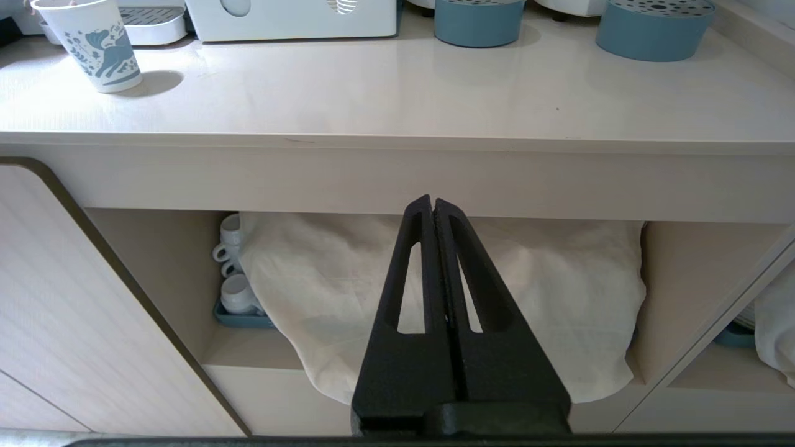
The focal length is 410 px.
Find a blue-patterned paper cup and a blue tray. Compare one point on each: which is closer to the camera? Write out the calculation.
Blue-patterned paper cup: at (84, 20), depth ~ 40.9 cm
Blue tray: at (258, 321), depth ~ 78.1 cm
Depths: 40.9 < 78.1
Answer: blue-patterned paper cup
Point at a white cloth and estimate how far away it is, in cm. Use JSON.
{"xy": [315, 256], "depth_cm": 70.7}
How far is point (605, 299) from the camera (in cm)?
68.0
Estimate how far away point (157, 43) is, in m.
0.558
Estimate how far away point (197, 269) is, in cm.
72.7
